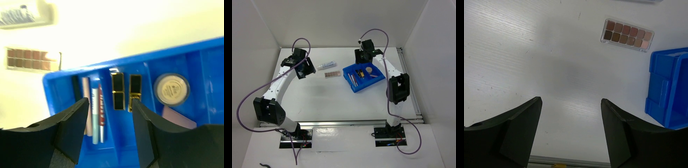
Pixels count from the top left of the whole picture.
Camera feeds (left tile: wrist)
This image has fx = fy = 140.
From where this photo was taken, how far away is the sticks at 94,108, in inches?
About 11.5 inches.
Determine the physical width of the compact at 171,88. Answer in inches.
About 2.5 inches.
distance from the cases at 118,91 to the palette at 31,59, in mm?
About 209 millimetres.
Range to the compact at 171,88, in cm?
About 25.1 centimetres.
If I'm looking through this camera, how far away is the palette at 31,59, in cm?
About 30.6 centimetres.
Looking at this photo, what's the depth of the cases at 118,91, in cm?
About 27.2 centimetres.
